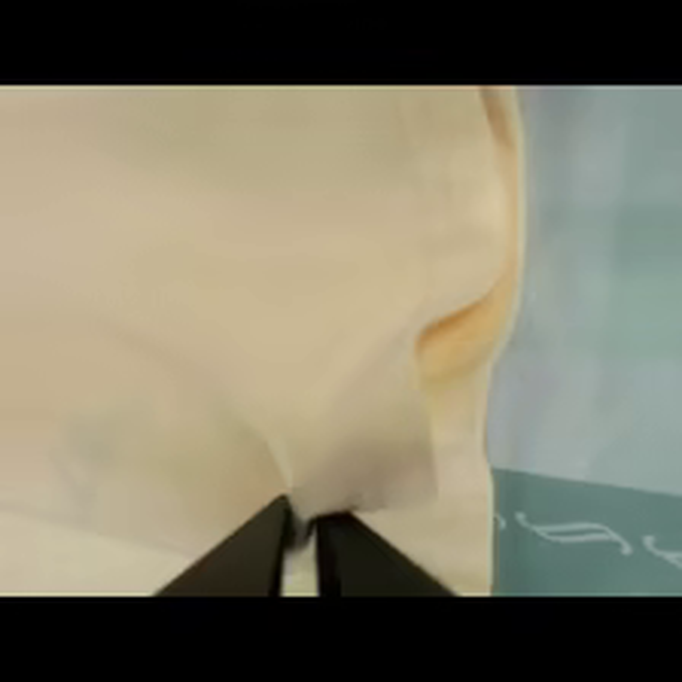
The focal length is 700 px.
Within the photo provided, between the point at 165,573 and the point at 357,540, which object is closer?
the point at 357,540

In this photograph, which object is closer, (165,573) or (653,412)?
(653,412)

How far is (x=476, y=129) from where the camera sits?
0.579 feet

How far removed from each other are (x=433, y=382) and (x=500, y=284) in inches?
1.44

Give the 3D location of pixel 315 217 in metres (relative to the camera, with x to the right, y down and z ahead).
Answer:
(0.006, -0.047, 0.204)

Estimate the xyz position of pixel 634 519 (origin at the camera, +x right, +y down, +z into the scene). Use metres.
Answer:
(0.100, 0.042, 0.207)

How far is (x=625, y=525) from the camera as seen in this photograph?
209 mm

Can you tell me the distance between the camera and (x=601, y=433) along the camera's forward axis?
7.85 inches

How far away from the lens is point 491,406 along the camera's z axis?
0.210 m

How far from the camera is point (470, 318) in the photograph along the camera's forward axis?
0.652 feet

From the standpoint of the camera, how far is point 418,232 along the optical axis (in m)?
0.195

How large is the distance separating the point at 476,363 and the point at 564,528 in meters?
0.062

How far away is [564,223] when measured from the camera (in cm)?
17.7

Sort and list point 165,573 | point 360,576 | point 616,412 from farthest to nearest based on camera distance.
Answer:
point 165,573 > point 616,412 > point 360,576

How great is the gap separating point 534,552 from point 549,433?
46mm

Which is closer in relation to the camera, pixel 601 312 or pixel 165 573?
pixel 601 312

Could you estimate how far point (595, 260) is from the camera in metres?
0.178

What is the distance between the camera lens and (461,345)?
0.204 metres

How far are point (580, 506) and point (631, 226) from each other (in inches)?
3.43

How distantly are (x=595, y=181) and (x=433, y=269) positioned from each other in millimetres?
46

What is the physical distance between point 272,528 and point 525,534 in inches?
3.94

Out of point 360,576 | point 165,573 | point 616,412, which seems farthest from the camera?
point 165,573

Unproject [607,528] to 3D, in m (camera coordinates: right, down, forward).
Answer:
(0.095, 0.045, 0.212)
